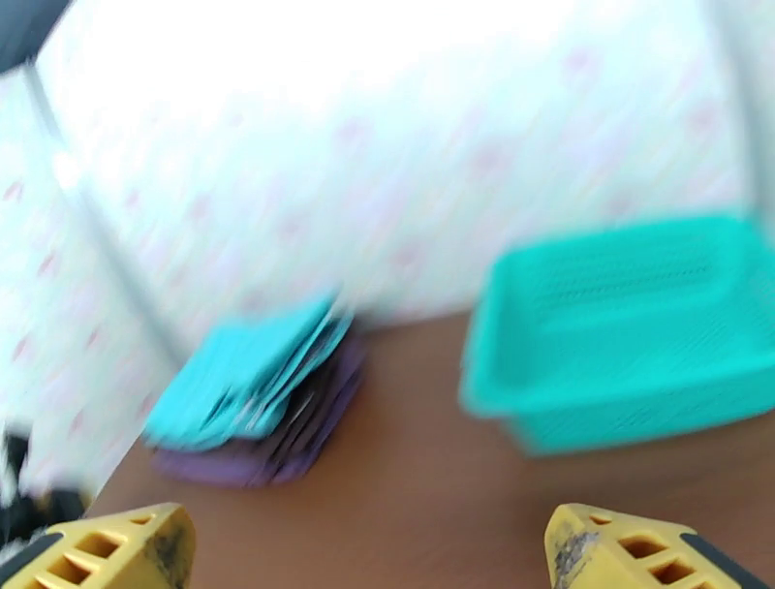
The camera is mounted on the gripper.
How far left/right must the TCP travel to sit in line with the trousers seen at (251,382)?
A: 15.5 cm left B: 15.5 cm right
A
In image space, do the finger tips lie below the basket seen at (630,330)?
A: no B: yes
B
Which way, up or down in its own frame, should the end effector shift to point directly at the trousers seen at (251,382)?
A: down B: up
A
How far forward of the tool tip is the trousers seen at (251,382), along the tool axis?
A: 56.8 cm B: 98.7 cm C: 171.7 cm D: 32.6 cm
D
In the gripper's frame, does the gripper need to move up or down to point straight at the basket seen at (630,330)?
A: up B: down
B
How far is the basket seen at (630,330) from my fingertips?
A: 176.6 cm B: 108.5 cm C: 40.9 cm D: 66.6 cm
C
